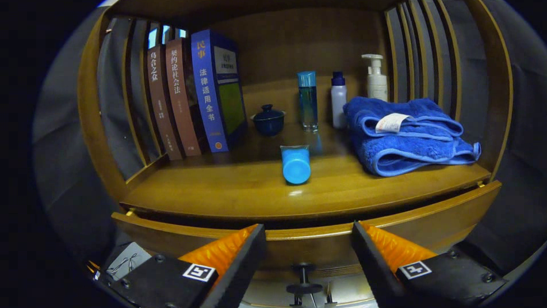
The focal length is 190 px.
Q1. Give me the depth of the spot at pixel (385, 19). Give it in millimeters. Roughly is fine.
A1. Approximately 298 millimetres

Q2. From this vantage point, how far off is the folded blue towel near (409, 142), in millimeters? Roughly is fine.
A2. Approximately 167 millimetres

Q3. Need depth of the blue tube near (295, 163) from the camera. Give it in millimeters. Roughly is fine.
A3. Approximately 202 millimetres

Q4. What's the spatial distance between the folded blue towel near (409, 142) and the countertop near (222, 191), in millimeters? Roughly is fine.
A4. Approximately 226 millimetres

Q5. Is the countertop near (222, 191) nearer the camera than the spot at pixel (347, 146), or is it the reverse?
A5. The countertop near (222, 191)

Q6. Depth to the spot at pixel (263, 144), please. Give it in millimeters. Roughly is fine.
A6. Approximately 352 millimetres

Q7. Need the closer of the spot at pixel (409, 89) and the spot at pixel (283, 206) to the camera.
A7. The spot at pixel (283, 206)

Q8. From the camera, how far is the spot at pixel (218, 267), in millimeters? Roughly is fine.
A8. Approximately 82 millimetres

